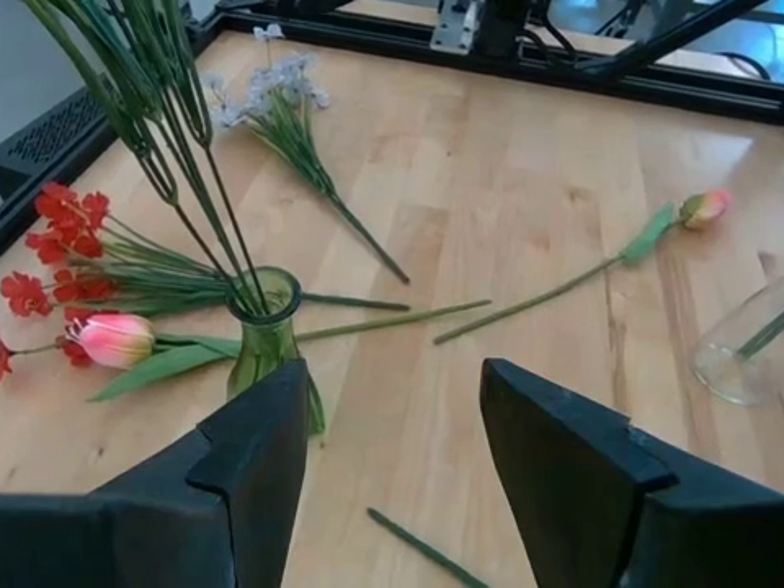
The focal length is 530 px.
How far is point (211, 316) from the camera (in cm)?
40.1
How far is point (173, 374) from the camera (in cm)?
36.7
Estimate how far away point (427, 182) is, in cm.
52.8
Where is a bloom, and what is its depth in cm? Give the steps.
Location: (20, 286)
Edge pixels: (11, 273), (34, 310)
Apparent span = sqrt((34 - 11)^2 + (310 - 273)^2) = 44 px
Physical span ≈ 3.2 cm
Depth = focal length * physical span / apparent span = 530 * 3.2 / 44 = 38.5 cm
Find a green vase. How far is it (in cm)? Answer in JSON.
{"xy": [267, 343], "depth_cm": 26.9}
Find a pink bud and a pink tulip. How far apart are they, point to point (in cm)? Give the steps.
Pink bud: at (115, 337), depth ≈ 34.4 cm
Pink tulip: at (703, 209), depth ≈ 48.7 cm
Offset in the image plane ≈ 49.5 cm
Depth offset = 48.7 - 34.4 = 14.3 cm
Straight-line distance = sqrt(offset in the image plane^2 + depth offset^2) = sqrt(49.5^2 + 14.3^2) = 51.5 cm
